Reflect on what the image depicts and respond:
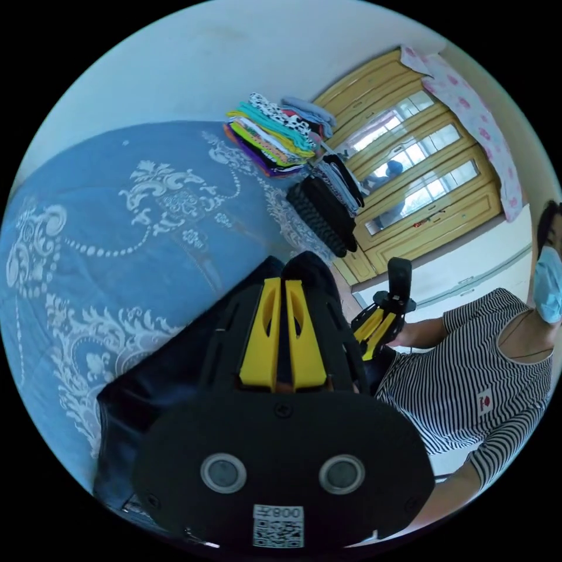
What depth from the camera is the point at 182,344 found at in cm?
32.1

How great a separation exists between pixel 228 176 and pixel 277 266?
20.49 inches

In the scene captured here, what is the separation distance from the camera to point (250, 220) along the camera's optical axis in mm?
654

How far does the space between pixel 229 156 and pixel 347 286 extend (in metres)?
2.651

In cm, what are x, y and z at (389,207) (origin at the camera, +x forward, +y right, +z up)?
(174.9, 140.2, 104.5)

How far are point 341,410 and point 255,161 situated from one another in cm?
120.2

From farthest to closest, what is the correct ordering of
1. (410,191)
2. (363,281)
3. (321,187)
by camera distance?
1. (363,281)
2. (410,191)
3. (321,187)

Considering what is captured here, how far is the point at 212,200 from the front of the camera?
0.557 m

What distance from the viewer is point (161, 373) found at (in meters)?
0.263

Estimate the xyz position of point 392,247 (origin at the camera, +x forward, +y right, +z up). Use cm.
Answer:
(212.2, 165.2, 59.9)

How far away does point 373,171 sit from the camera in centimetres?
151.9

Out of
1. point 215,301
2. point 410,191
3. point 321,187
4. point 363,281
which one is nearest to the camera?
point 215,301

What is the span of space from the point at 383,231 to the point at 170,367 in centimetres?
263.1

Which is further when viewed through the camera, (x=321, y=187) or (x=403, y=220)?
(x=403, y=220)

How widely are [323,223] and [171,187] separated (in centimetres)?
79.4

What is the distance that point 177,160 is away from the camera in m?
0.494

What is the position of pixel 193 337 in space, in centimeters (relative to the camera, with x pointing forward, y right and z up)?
(34.1, -20.9, -11.8)

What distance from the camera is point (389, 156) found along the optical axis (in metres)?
1.267

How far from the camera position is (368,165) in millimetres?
1462

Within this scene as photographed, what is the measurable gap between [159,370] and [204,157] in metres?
0.891

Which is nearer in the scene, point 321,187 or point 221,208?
point 221,208

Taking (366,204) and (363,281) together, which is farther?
(363,281)

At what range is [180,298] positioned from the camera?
0.378m
